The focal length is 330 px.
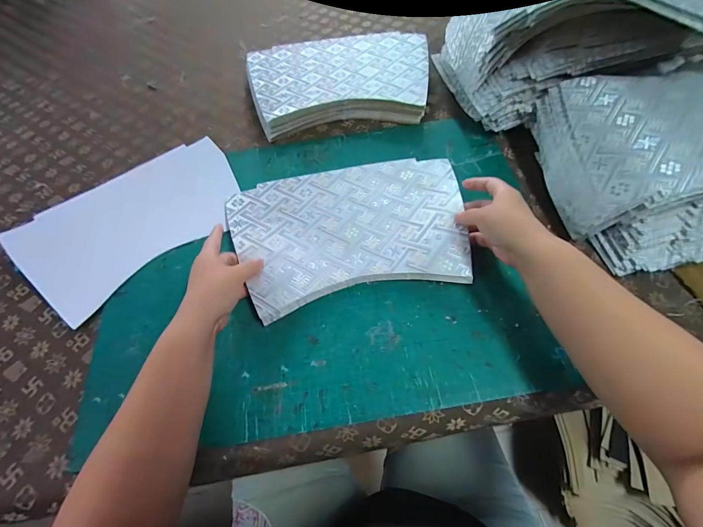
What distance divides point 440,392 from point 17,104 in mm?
960

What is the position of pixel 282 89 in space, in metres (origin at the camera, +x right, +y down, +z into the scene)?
(-0.120, -0.301, 0.585)

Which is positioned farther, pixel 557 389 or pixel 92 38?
pixel 92 38

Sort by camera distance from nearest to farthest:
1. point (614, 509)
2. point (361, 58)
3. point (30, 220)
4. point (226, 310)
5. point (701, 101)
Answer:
1. point (226, 310)
2. point (701, 101)
3. point (30, 220)
4. point (361, 58)
5. point (614, 509)

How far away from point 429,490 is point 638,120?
0.54m

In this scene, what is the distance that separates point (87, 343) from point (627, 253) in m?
0.68

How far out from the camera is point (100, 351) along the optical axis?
1.313ft

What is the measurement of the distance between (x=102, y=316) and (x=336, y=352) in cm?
30.6

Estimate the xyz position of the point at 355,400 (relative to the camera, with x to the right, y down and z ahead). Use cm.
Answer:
(0.4, 14.9, 35.8)

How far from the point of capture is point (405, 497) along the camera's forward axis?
1.471ft

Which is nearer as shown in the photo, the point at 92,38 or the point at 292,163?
the point at 292,163

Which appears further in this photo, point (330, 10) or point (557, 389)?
point (330, 10)

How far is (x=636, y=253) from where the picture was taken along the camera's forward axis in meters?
0.41

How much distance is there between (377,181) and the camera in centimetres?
50.4

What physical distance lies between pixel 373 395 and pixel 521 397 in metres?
0.16

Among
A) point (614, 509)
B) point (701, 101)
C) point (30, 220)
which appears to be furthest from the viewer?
point (614, 509)

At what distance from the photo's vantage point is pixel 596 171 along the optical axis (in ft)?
1.37

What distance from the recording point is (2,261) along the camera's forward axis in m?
0.48

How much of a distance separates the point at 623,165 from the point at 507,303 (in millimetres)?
212

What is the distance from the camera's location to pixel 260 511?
1.421ft

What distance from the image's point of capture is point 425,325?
1.298 ft

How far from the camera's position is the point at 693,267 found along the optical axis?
0.41m

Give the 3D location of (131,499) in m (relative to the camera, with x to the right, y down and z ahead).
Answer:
(-0.175, 0.187, 0.258)
